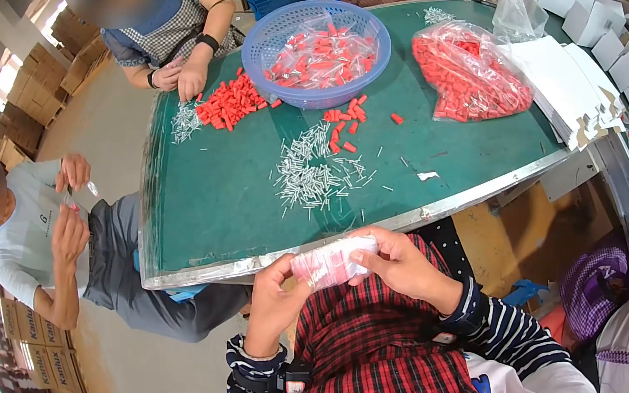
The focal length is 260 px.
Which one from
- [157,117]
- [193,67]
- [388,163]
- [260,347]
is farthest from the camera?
[157,117]

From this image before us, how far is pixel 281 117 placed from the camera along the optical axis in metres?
0.497

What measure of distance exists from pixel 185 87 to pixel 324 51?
34.7 centimetres

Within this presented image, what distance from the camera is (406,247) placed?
0.913 ft

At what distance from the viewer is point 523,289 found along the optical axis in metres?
0.738

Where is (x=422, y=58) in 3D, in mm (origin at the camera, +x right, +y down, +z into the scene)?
(223, -285, 441)

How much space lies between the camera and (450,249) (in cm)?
48.8

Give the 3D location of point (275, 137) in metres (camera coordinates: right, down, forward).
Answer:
(-0.076, -0.113, 0.484)

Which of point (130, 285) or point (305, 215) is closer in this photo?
point (305, 215)

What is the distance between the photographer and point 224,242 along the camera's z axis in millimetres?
435

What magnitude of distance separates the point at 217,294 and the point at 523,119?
97.2cm

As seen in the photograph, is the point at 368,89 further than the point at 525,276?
No

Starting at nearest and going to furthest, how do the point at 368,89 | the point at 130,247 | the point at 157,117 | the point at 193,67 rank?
the point at 368,89, the point at 193,67, the point at 157,117, the point at 130,247

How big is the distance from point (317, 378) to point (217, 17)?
0.855 metres

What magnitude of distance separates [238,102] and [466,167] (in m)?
0.472

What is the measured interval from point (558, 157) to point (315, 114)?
51.9cm

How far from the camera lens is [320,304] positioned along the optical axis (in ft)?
1.549

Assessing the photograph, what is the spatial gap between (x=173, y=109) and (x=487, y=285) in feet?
4.424

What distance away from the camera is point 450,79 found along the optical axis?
0.403 metres

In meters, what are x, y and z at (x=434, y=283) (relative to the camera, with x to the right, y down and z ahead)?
(0.139, 0.103, 0.263)

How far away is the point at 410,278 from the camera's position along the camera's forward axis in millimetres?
266

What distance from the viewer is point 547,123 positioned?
0.359m

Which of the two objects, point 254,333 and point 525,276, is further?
point 525,276
